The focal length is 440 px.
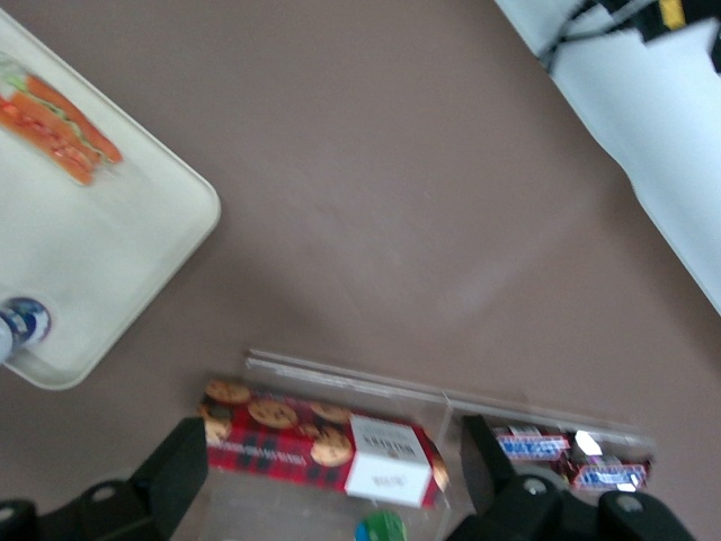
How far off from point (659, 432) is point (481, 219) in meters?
0.390

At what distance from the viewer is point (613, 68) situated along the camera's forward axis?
0.473m

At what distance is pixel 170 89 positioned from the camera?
1.412 feet

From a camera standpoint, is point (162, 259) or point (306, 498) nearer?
point (162, 259)

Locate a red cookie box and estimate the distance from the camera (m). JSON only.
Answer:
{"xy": [320, 438], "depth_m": 0.396}

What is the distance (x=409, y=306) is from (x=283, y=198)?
0.605ft

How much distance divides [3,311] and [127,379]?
0.420 ft

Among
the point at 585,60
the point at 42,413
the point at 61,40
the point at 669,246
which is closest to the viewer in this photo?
the point at 61,40

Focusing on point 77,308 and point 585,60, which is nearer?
point 77,308

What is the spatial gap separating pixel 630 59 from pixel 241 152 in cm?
42.8

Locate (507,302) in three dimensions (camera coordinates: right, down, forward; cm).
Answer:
(17.0, 3.8, 51.9)

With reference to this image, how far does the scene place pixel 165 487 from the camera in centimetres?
11.0

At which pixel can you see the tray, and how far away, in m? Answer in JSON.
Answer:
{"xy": [124, 258], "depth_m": 0.441}

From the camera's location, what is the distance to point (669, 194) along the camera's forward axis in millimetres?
526

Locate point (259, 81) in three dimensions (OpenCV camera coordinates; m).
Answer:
(-0.109, -0.195, 0.444)

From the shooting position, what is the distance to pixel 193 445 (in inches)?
5.09

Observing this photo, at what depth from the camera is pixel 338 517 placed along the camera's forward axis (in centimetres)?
50.0

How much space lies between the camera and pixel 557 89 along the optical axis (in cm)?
49.8

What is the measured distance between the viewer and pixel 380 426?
456 mm
